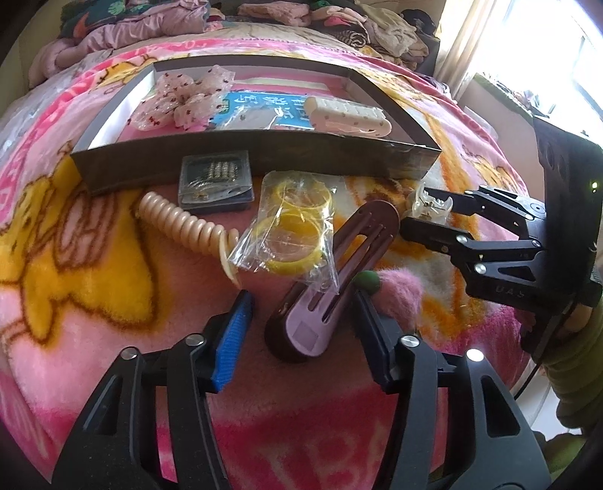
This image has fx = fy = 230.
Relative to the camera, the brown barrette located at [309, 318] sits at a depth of 9.9 cm.
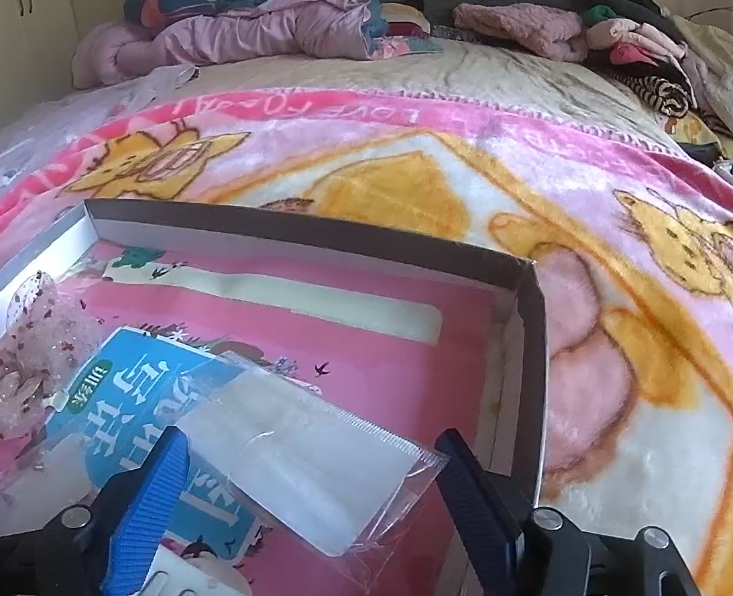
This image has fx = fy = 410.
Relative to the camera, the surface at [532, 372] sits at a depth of 14.6 cm.
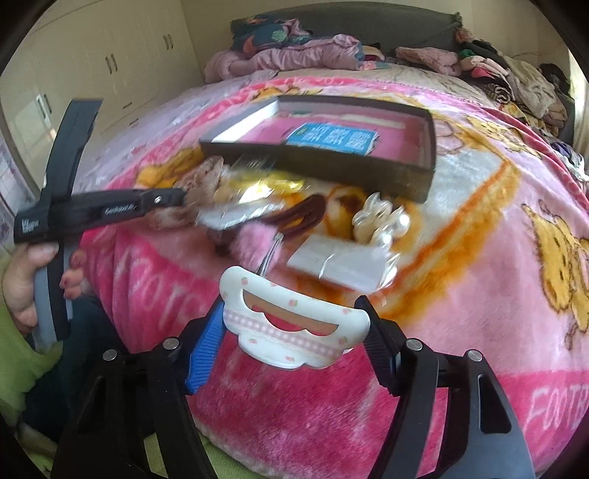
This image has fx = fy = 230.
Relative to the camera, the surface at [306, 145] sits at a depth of 28.7 cm.
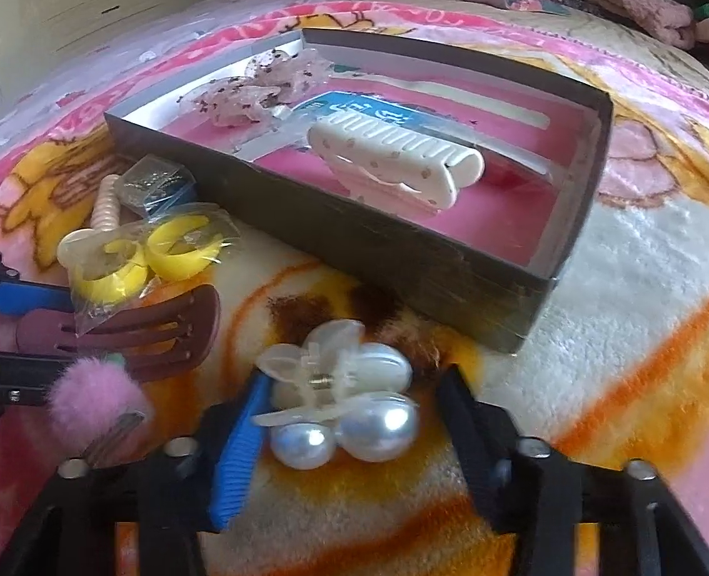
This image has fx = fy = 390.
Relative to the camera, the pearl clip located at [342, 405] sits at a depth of 9.9 cm.
